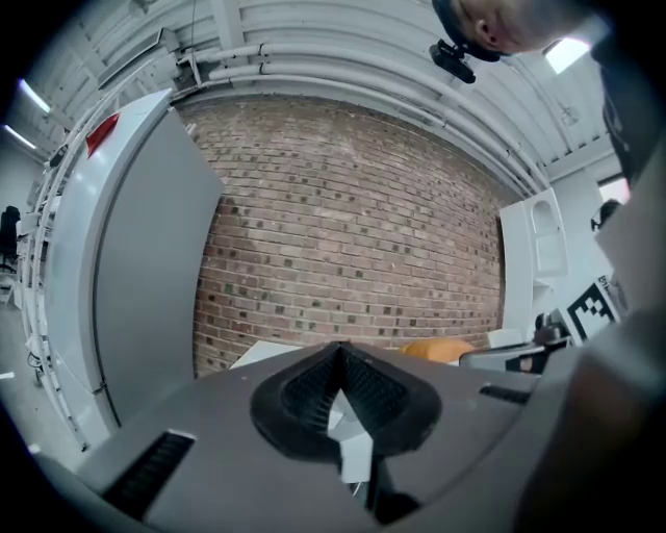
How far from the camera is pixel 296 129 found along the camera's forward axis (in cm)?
85.2

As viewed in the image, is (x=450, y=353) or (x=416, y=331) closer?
(x=450, y=353)

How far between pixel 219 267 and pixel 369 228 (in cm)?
82.7

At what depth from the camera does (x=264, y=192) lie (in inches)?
30.51

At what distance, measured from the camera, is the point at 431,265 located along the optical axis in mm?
879

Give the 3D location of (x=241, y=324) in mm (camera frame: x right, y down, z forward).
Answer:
(-464, 290, 687)

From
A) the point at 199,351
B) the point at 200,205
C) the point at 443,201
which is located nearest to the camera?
the point at 200,205

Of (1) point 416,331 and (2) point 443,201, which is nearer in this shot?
(1) point 416,331

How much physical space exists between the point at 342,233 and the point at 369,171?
0.47 m

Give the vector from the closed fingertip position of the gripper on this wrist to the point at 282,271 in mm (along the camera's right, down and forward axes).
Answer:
(-267, -28, 636)

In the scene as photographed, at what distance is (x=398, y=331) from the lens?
80.3 centimetres

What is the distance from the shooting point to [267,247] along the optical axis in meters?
0.75

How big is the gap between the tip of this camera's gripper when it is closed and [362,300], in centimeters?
70.5

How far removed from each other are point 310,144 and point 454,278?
4.221 feet

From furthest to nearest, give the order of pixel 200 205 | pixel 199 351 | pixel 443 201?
1. pixel 443 201
2. pixel 199 351
3. pixel 200 205

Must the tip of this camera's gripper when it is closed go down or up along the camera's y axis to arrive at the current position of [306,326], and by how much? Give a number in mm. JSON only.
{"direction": "down", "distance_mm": 244}

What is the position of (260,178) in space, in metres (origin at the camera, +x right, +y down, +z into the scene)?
(-0.426, -0.500, 0.779)

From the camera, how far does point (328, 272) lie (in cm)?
78.0

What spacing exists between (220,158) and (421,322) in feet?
5.29

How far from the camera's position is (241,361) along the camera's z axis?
18.66 inches

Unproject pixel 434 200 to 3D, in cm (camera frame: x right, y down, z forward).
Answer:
(69.2, -45.9, 94.5)

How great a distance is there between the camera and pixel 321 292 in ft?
2.51

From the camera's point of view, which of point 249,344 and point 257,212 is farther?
point 257,212

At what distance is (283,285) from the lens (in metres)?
0.74

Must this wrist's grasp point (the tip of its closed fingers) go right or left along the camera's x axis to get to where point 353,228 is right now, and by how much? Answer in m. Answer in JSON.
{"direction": "right", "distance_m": 0.088}

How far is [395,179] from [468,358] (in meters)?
1.05

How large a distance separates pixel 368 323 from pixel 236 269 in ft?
2.40
